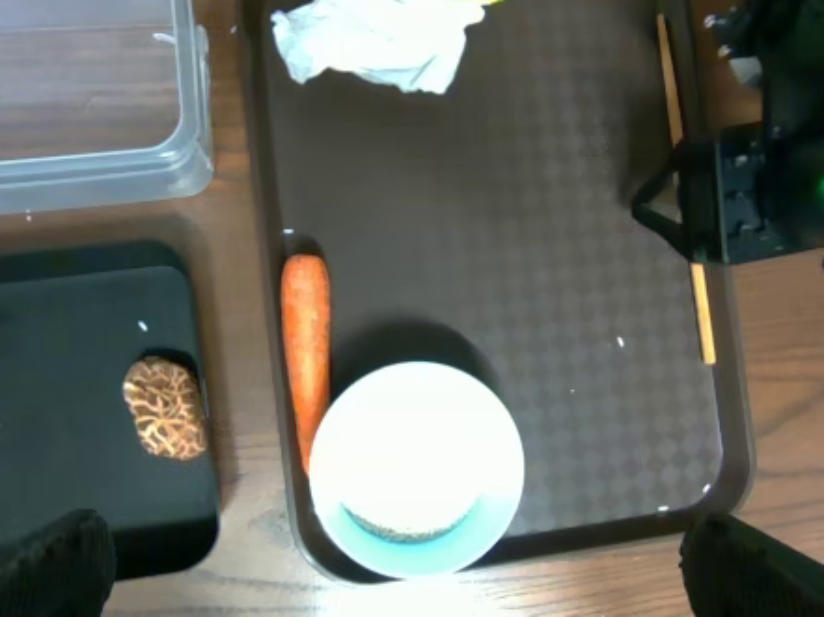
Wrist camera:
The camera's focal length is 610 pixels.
Question: Check the distance from my fingertips to the brown tray seen at (455, 192). [cm]
Answer: About 32.7 cm.

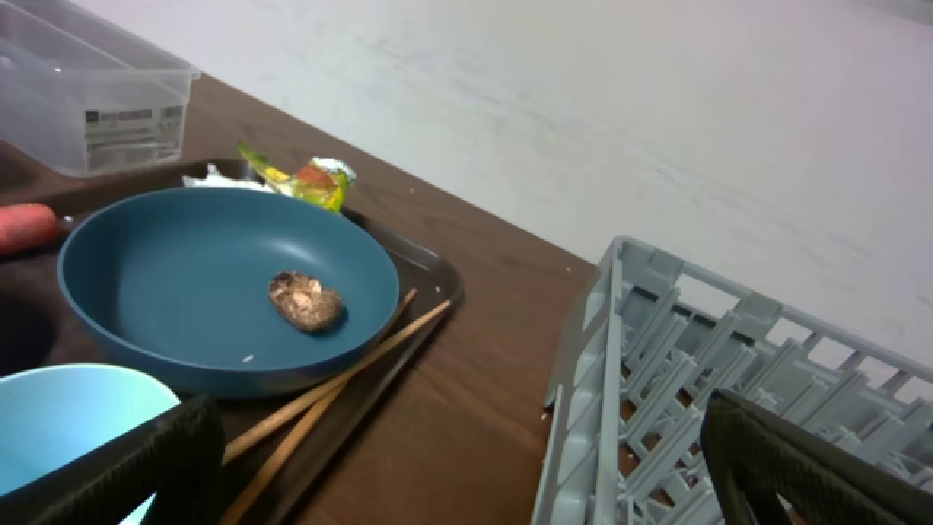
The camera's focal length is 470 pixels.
Question: Check the distance from my fingertips to the blue plate seen at (172, 257). [cm]
Answer: About 33.1 cm.

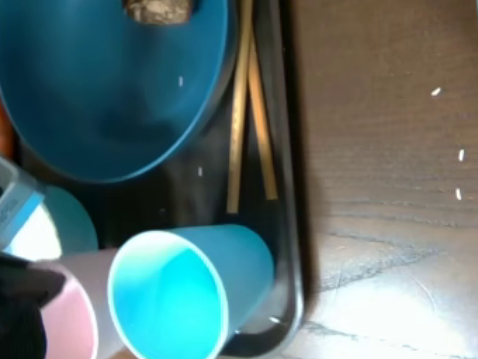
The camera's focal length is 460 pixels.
Question: Check the distance from my fingertips to the blue plate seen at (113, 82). [cm]
Answer: About 30.3 cm.

